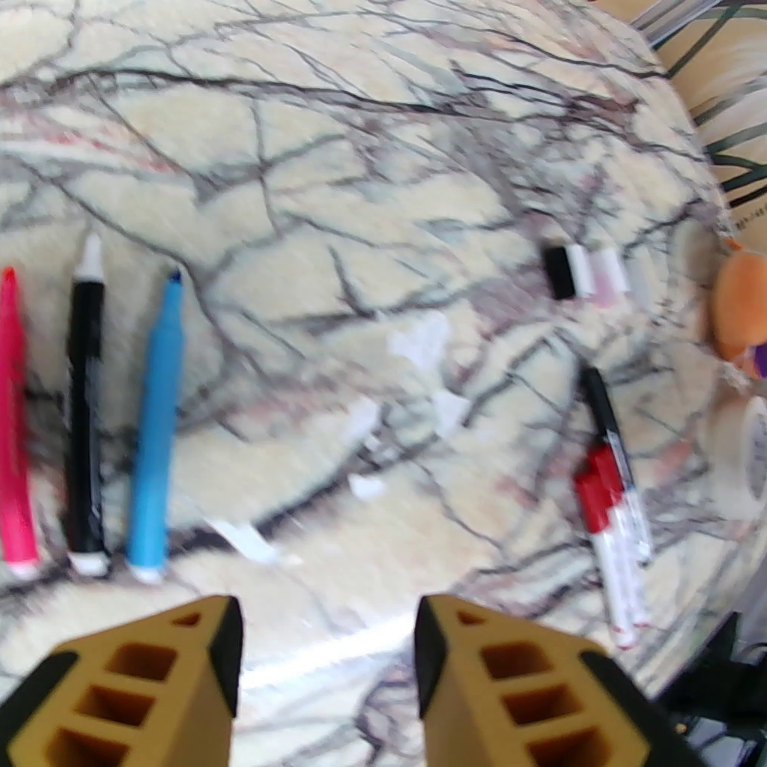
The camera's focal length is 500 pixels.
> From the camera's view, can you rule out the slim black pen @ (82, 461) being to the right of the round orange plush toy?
yes
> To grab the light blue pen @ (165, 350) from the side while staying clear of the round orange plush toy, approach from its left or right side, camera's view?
left
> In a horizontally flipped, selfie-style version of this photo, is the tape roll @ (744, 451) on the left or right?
left
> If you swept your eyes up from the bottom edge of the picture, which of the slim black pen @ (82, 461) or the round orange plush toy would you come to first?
the slim black pen
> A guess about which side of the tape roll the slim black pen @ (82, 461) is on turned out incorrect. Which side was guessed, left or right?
right
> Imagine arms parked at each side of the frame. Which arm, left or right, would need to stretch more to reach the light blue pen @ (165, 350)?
right
